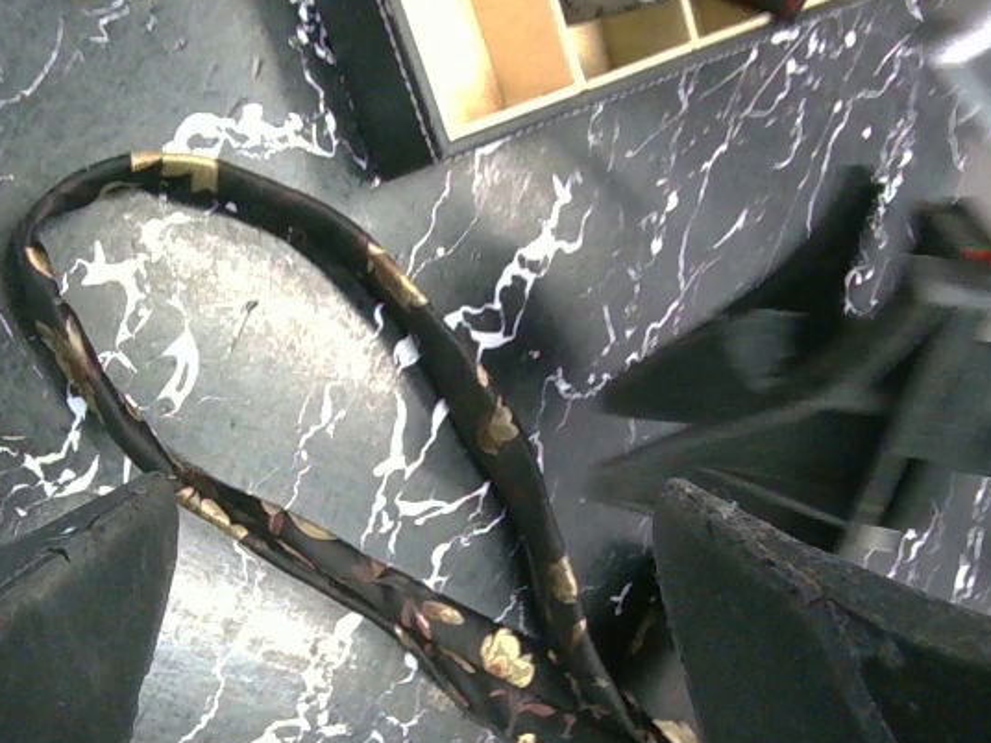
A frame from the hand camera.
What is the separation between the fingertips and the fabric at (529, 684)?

22.6 centimetres.

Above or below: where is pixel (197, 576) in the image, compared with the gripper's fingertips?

Below.

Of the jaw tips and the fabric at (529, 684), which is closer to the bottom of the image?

The fabric at (529, 684).

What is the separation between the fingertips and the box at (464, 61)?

21.5 centimetres.

